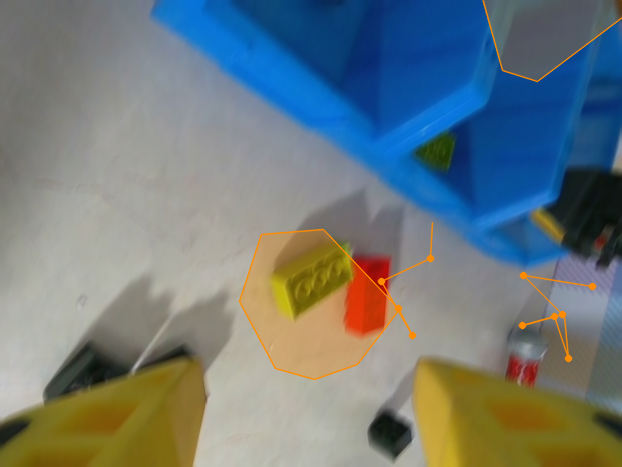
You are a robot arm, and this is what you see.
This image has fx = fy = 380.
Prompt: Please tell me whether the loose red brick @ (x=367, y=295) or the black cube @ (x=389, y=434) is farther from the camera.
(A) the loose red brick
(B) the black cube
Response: B

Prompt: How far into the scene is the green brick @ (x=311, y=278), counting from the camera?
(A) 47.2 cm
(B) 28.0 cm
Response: B

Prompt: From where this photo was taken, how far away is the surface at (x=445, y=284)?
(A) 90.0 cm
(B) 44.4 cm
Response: B

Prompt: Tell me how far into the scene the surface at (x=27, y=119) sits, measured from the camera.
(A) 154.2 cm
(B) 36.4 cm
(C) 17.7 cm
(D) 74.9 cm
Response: C

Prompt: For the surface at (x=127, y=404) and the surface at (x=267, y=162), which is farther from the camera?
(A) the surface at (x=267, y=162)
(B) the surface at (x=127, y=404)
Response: A

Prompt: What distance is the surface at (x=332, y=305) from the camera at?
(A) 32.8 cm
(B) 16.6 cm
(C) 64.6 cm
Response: A

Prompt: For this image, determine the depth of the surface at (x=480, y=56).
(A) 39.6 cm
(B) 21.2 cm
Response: B

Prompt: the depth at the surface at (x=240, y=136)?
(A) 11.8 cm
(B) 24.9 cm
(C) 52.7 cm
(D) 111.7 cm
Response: B

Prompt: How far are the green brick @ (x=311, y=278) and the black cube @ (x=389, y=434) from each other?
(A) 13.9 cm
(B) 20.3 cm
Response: B

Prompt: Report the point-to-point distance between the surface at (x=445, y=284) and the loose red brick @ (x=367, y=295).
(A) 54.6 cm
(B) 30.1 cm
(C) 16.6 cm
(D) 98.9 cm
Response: C

